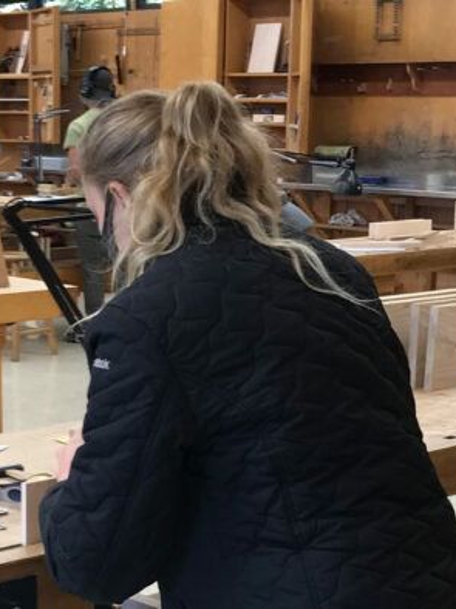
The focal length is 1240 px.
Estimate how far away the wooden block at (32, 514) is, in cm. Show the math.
Endpoints: (45, 475), (24, 544)
Physical size ≈ 10.1 cm
Size in pixels = √((45 − 24)² + (544 − 475)²) = 72 px
Depth = focal length × physical size / size in pixels = 1240 × 10.1 / 72 = 173.9 cm
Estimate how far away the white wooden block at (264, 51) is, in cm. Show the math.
Endpoints: (269, 22), (260, 73)
Physical size ≈ 37.4 cm
Size in pixels = √((269 − 260)² + (73 − 22)²) = 52 px
Depth = focal length × physical size / size in pixels = 1240 × 37.4 / 52 = 891.8 cm
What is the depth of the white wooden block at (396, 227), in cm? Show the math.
Endpoints: (368, 231), (432, 227)
Physical size ≈ 27.2 cm
Size in pixels = √((432 − 368)² + (231 − 227)²) = 64 px
Depth = focal length × physical size / size in pixels = 1240 × 27.2 / 64 = 527.0 cm
